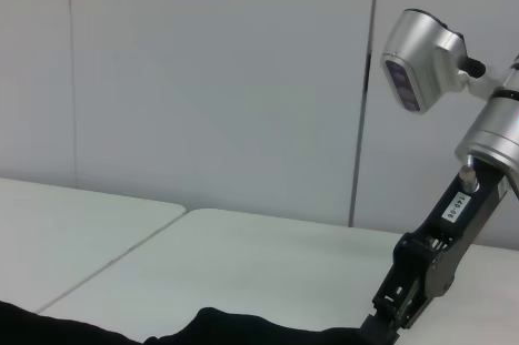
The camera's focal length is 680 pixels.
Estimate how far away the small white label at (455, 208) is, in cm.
48.9
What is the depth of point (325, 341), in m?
0.51
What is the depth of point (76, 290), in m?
0.62
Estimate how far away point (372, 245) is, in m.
0.76
